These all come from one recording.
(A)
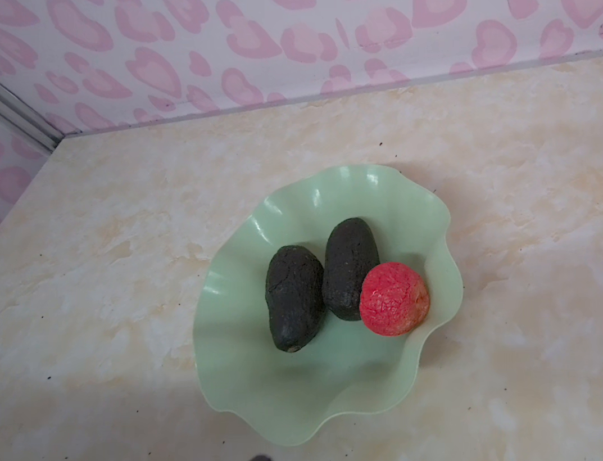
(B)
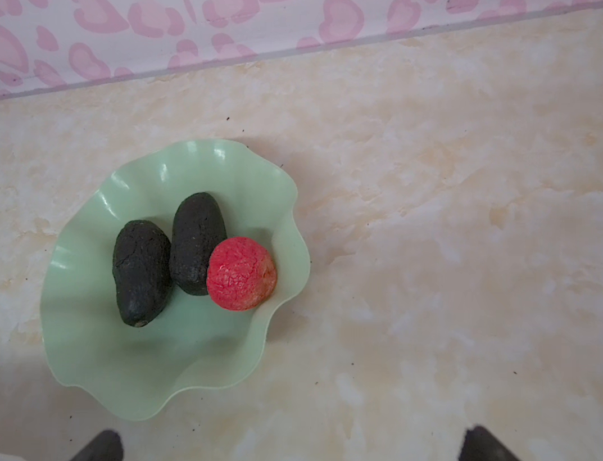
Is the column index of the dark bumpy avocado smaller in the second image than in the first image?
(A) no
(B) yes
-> B
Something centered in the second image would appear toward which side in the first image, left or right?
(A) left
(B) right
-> B
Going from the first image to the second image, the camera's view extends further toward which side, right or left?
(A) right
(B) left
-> A
